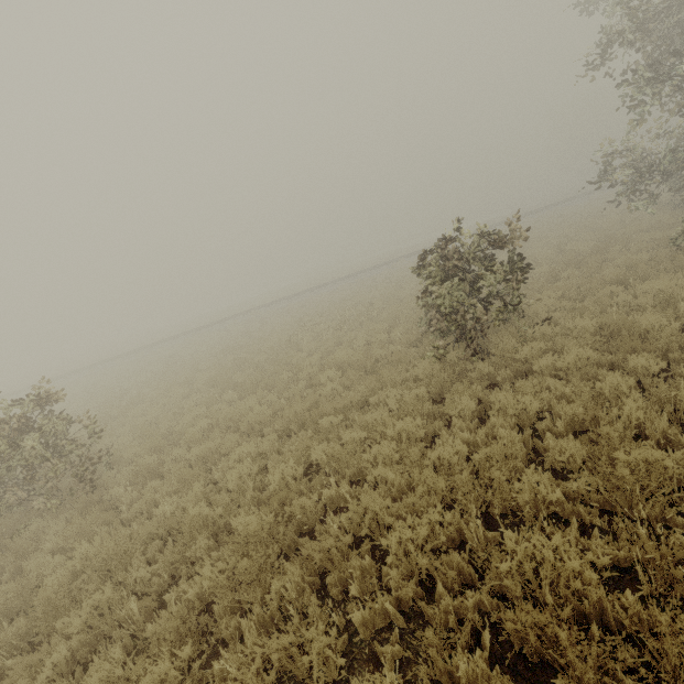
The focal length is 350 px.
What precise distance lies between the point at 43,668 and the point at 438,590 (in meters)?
4.55

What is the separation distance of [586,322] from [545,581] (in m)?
6.17

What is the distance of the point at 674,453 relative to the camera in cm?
417

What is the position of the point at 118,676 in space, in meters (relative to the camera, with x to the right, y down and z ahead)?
(-2.47, 3.69, 3.85)

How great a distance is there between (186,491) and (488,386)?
6607 mm

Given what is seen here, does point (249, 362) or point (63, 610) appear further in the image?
point (249, 362)

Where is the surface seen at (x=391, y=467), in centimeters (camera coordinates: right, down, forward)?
(76, 194, 542)

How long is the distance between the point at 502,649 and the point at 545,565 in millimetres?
829

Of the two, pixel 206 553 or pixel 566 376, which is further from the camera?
pixel 566 376

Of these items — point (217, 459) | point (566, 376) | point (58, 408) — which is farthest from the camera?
point (58, 408)

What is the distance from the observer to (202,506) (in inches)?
231

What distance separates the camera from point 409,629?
3550 millimetres

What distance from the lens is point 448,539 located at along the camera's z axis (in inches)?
167

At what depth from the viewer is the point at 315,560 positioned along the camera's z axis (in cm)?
404

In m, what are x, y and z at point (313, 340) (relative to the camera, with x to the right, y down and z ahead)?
(-1.28, -0.04, 15.60)

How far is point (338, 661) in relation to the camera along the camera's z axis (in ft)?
10.5

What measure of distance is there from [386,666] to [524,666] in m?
1.20

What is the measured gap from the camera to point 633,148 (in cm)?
1295

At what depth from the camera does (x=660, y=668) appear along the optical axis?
260cm

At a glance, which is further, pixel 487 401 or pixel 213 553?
pixel 487 401

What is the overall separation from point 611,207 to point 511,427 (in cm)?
2607

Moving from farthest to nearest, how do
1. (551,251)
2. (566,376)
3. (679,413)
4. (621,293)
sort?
(551,251), (621,293), (566,376), (679,413)
